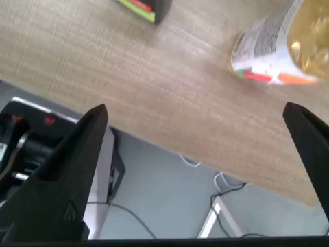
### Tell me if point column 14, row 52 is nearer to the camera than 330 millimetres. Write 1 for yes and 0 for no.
1

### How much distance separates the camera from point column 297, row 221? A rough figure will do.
46 inches

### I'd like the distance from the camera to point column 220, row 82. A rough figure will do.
11 inches

